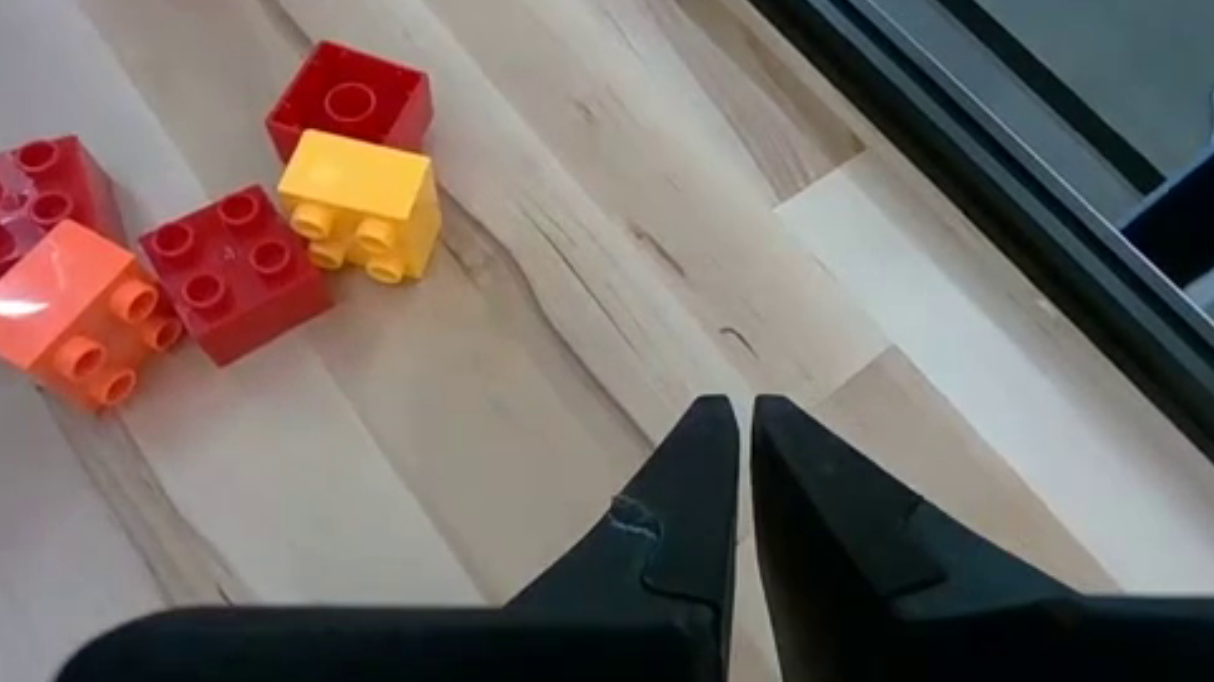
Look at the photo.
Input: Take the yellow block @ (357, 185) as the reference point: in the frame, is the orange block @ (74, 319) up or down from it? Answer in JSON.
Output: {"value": "down"}
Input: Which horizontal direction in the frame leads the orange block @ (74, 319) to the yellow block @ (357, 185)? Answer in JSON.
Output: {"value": "right"}
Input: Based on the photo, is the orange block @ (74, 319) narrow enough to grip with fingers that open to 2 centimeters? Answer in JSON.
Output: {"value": false}
